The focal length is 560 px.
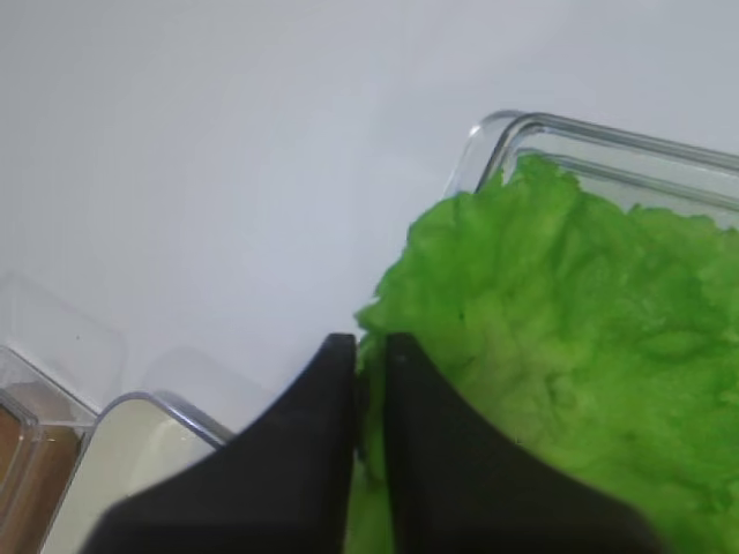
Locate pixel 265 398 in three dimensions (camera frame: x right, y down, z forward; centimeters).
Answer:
(-4.8, 6.2, 25.0)

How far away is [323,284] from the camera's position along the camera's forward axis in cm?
25.0

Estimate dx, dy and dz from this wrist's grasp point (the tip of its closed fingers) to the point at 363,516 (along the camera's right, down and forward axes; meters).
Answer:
(-0.002, 0.031, 0.000)

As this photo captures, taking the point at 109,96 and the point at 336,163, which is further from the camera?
the point at 109,96

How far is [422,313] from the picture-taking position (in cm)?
13.2

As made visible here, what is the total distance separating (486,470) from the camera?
66 mm

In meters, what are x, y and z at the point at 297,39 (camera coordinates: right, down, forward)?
(-0.039, -0.115, 0.296)

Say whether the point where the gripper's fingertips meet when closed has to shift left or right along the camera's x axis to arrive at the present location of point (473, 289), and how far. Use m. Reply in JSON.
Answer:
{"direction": "right", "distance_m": 0.026}

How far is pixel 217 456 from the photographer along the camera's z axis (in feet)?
0.231

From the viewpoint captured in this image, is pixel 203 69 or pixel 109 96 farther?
pixel 109 96

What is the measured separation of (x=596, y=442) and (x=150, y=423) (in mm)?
205

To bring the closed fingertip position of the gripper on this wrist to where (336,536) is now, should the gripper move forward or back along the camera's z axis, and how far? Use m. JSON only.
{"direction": "back", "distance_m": 0.044}

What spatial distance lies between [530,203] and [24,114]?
400mm

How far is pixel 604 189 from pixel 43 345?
0.319 metres

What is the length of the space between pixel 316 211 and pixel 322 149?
3.1cm

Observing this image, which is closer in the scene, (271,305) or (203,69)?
(271,305)

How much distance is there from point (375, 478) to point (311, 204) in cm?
16.2

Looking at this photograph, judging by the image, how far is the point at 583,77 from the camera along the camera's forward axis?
0.708ft

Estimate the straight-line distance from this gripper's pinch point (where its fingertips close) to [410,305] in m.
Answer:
0.019

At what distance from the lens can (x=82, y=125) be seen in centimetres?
37.0

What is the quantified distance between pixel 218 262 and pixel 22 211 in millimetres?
185

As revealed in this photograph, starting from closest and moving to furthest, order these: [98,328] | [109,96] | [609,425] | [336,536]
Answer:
[336,536] < [609,425] < [98,328] < [109,96]

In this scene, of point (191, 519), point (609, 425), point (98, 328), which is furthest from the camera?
point (98, 328)

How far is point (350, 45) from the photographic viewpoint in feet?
0.909

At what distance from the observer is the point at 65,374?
12.54 inches

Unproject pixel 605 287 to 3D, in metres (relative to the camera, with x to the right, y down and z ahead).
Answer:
(0.062, 0.008, 0.151)

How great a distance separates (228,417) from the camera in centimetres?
25.8
